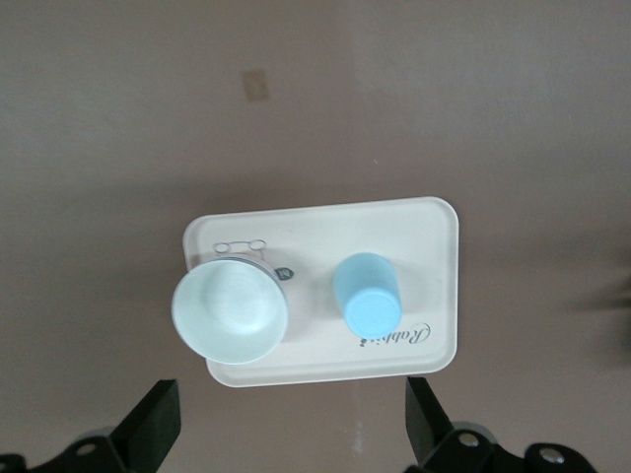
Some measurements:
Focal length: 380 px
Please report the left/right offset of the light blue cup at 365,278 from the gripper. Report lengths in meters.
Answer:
right: 0.056 meters
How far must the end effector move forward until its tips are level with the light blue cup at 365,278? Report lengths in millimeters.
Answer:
about 217 millimeters
